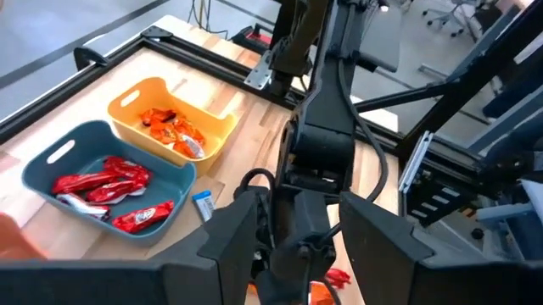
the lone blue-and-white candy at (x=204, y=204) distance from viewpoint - 47 centimetres
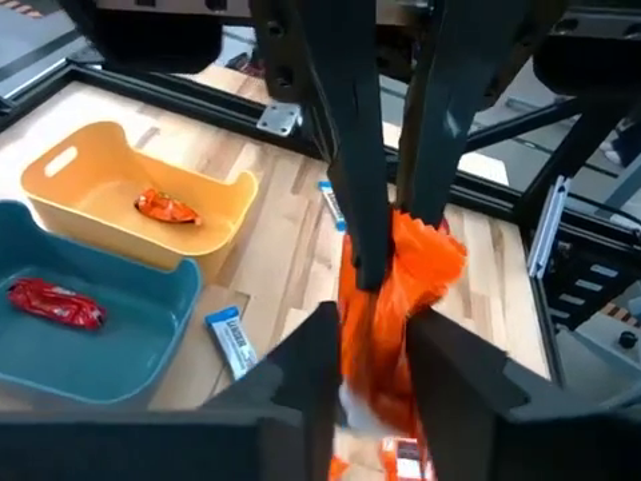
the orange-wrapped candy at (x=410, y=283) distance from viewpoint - 10 centimetres
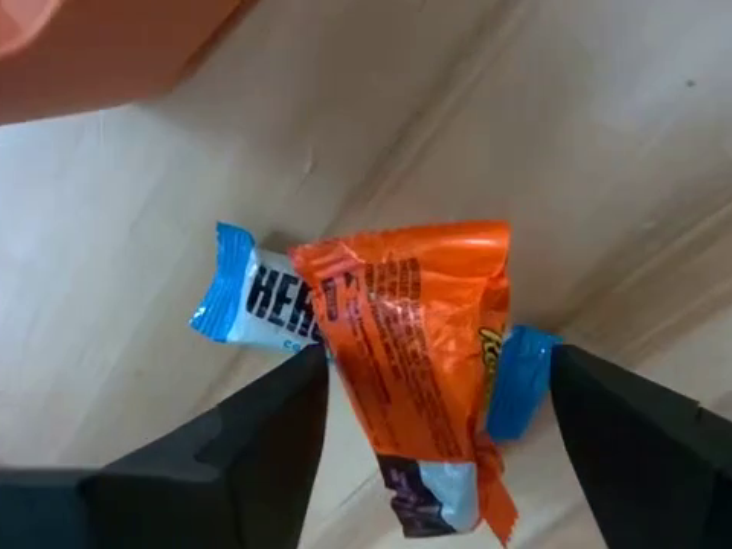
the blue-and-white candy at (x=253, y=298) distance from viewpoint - 13 centimetres
